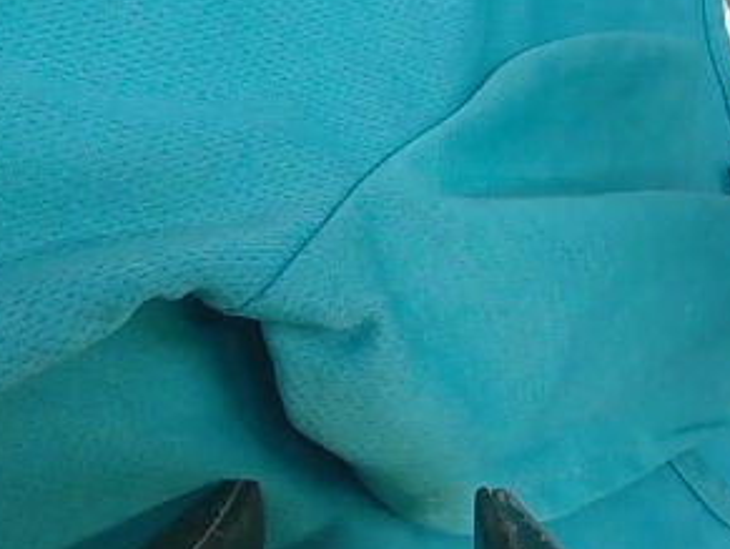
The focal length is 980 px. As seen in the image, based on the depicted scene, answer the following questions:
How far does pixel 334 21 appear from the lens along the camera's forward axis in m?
0.164

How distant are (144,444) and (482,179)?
8.1 centimetres

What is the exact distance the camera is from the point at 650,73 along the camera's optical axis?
0.765 feet

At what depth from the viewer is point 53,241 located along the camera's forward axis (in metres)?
0.126

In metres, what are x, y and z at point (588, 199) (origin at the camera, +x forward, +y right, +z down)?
(0.191, 0.044, -0.015)

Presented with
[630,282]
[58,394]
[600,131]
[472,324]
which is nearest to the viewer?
[58,394]

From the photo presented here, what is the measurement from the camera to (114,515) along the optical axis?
13.3 cm

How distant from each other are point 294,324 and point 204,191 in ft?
0.074

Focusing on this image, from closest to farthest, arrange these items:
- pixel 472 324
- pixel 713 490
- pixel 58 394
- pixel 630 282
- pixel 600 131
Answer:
1. pixel 58 394
2. pixel 472 324
3. pixel 630 282
4. pixel 600 131
5. pixel 713 490

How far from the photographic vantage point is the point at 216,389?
0.145m

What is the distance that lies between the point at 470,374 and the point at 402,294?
0.060 feet

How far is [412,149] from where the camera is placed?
6.56 inches

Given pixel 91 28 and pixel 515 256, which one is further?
pixel 515 256

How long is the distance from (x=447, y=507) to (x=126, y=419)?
58 mm

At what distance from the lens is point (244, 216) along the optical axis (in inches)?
5.58

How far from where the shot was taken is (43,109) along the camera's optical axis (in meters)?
0.128

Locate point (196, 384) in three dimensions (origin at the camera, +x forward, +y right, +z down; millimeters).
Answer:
(143, -24, 16)

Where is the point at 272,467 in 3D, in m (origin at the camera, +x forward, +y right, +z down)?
(0.151, -0.014, 0.030)

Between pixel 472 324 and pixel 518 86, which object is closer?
pixel 472 324

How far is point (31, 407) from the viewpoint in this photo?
126 mm

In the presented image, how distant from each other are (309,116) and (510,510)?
6.9 cm

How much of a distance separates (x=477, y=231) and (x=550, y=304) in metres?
0.020

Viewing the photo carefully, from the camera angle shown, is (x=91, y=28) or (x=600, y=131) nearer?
(x=91, y=28)
